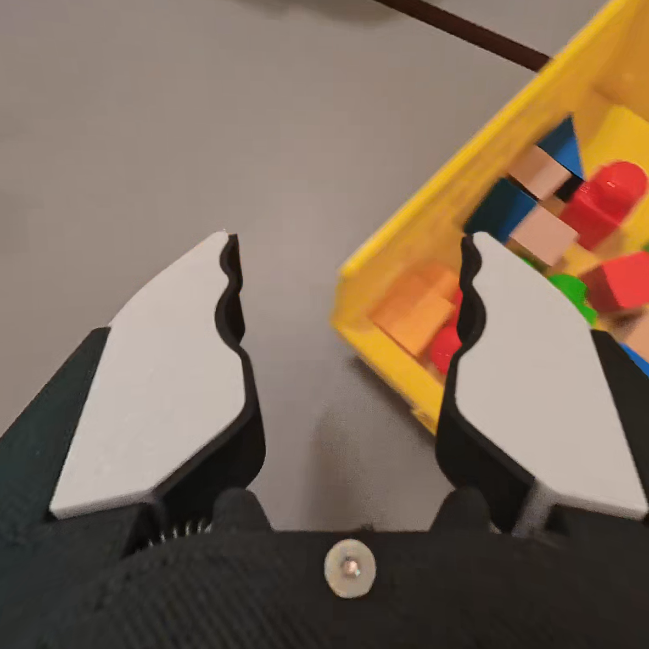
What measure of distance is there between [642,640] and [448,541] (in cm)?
2.0

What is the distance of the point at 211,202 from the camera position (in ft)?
1.027

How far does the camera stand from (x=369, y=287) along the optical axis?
0.738ft

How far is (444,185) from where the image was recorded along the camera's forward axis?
0.201 m

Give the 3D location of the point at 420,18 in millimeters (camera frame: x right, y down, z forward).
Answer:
(84, -269, 350)

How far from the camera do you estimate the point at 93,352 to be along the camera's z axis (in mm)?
88

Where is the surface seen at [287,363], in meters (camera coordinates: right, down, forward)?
(-0.023, 0.023, 0.288)

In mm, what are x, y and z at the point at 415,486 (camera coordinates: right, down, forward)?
(53, 91, 269)

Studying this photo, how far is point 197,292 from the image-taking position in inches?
3.98

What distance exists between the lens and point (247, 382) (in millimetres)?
81

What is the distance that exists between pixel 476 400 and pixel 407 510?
0.700 ft

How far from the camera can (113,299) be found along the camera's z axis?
0.995 ft

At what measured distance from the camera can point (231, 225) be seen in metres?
0.309

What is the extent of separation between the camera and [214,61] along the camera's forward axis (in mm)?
337

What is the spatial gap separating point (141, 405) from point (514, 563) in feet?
0.194
